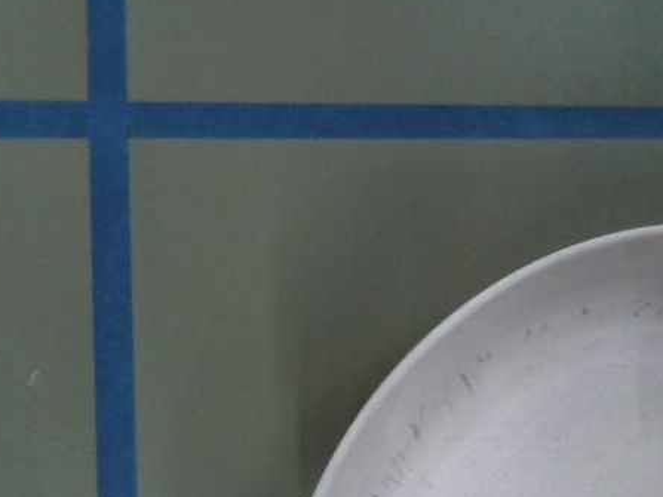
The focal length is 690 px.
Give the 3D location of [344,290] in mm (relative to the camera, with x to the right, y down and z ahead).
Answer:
(4, 12, 193)

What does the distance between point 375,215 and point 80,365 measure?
8.9 centimetres

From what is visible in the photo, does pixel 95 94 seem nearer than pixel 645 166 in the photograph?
Yes

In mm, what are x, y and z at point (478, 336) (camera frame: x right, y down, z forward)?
(37, 22, 173)

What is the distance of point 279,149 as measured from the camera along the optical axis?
7.53 inches

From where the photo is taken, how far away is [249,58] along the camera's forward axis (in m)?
0.191

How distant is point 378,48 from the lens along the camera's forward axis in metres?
0.196

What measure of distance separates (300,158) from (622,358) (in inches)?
4.17

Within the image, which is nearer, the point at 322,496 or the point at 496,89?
the point at 322,496

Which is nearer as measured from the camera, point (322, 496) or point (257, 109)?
point (322, 496)

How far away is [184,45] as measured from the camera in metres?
0.189

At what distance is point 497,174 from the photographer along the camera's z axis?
0.654ft

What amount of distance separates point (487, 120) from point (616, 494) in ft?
0.369

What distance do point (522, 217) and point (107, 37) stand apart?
12.5 cm

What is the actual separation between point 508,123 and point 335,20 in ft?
0.188

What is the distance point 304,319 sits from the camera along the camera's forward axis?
191 millimetres

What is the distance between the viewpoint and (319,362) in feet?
0.627

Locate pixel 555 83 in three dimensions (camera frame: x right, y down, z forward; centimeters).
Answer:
(6.6, -4.9, 20.3)

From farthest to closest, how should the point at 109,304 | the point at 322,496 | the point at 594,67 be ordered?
the point at 594,67 > the point at 109,304 > the point at 322,496

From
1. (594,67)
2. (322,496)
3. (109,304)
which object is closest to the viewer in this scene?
(322,496)

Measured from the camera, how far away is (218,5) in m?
0.191

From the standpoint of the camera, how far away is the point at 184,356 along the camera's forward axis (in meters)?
0.186

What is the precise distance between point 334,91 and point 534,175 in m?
0.063
